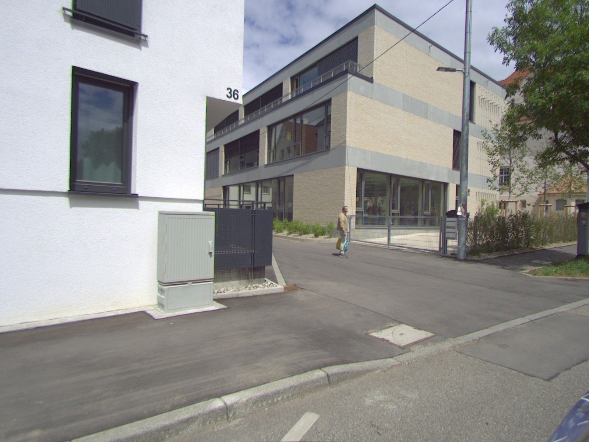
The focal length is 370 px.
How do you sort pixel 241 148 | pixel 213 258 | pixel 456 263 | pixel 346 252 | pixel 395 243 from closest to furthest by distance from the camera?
pixel 213 258 → pixel 456 263 → pixel 346 252 → pixel 395 243 → pixel 241 148

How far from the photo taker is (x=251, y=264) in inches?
264

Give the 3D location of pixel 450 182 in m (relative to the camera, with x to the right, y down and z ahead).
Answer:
(10.37, -2.45, 24.08)

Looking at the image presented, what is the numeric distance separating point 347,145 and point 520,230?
323 inches

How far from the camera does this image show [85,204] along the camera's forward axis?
4.90m

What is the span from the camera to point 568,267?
9.75 m

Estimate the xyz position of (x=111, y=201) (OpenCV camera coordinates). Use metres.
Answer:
(-2.53, -0.26, 5.10)

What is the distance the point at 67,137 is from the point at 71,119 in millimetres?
251

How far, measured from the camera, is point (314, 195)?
790 inches

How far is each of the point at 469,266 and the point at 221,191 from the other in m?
25.7

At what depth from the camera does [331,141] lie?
18.7 m

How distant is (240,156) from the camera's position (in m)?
29.7

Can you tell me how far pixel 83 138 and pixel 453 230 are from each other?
1158cm

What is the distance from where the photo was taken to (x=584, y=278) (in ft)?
28.5

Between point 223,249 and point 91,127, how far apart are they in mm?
2623

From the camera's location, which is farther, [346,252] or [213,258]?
[346,252]

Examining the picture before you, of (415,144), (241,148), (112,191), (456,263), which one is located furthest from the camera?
(241,148)

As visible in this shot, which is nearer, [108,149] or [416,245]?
[108,149]

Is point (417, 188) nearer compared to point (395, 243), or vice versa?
point (395, 243)

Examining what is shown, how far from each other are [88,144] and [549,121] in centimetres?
1089

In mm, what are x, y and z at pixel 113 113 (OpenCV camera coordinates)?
(-2669, -1522, 5428)

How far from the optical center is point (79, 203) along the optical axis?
15.9 feet

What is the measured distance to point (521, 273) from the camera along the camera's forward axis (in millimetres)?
9367
